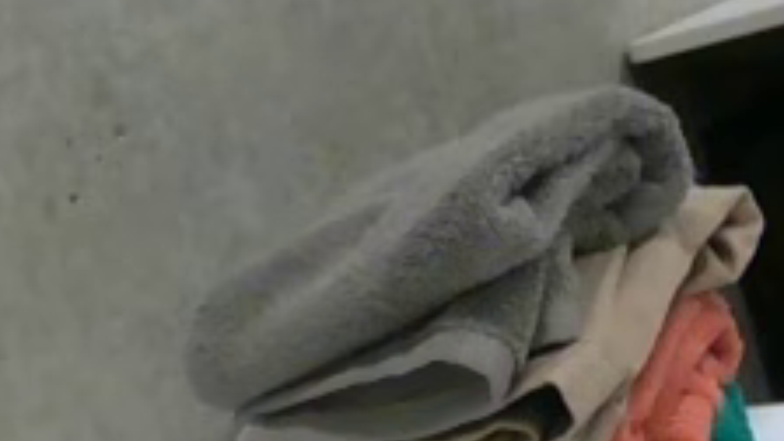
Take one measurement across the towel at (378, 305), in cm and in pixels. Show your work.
Actual span: about 24.4 cm
Edge pixels: (201, 394), (684, 153)
Apparent span = sqrt((684 - 201)^2 + (394 - 153)^2) = 540 px
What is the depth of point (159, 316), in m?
1.01
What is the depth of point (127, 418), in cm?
97.9
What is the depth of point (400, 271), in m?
0.56
